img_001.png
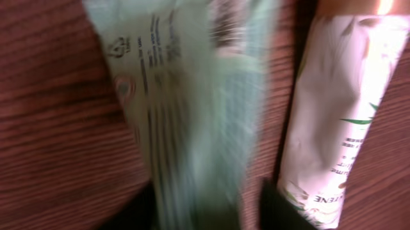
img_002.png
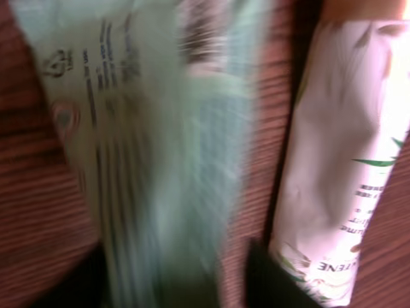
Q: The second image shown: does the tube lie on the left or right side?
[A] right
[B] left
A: [A] right
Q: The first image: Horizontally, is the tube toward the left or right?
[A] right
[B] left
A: [A] right
